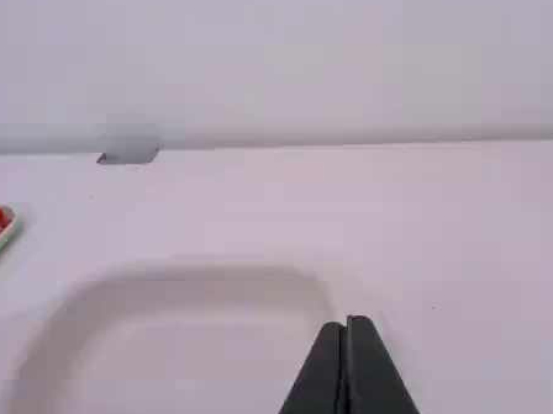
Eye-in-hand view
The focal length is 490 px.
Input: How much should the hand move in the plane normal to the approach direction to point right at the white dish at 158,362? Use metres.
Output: The gripper should go 0.124 metres to the left and 0.180 metres down.
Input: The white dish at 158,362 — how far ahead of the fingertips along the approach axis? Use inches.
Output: 6.2 inches along the approach axis.
